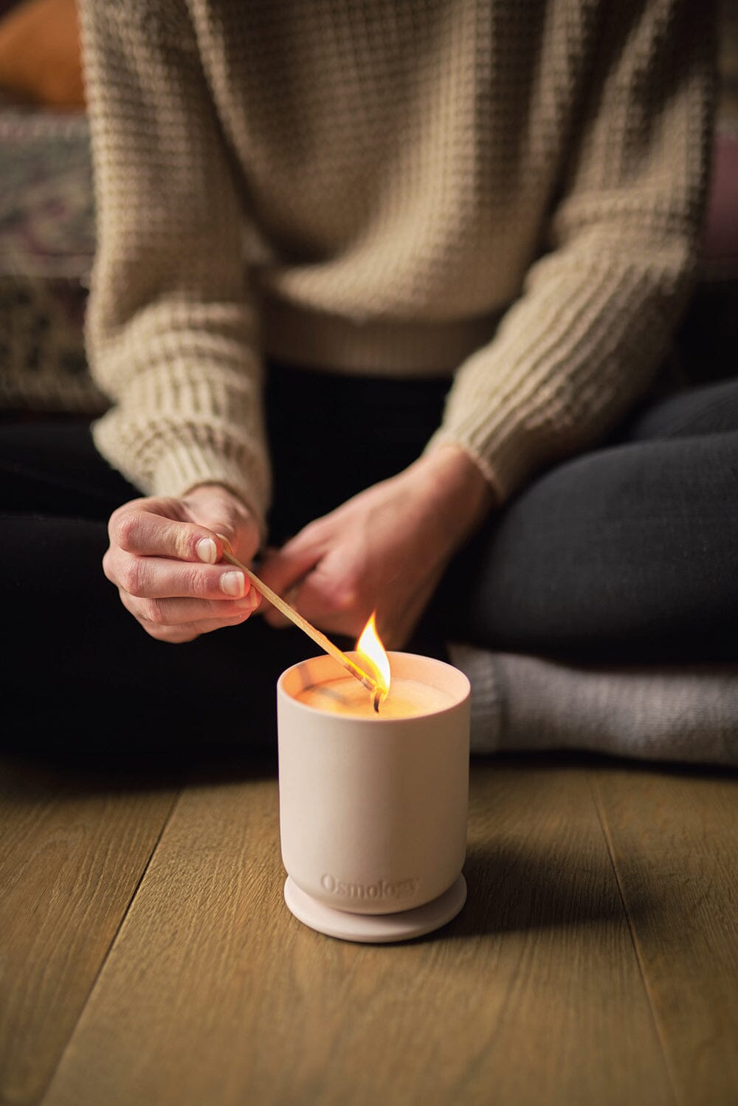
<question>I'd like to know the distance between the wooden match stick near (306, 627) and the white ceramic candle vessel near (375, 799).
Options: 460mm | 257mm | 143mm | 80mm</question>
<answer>80mm</answer>
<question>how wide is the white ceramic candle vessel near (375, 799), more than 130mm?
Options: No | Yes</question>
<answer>No</answer>
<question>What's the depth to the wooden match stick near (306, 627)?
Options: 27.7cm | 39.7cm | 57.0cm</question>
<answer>57.0cm</answer>
